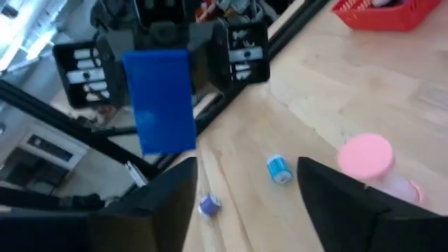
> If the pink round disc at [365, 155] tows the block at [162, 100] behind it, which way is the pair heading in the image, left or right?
Right.
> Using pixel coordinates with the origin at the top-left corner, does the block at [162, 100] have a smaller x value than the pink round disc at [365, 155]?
Yes.
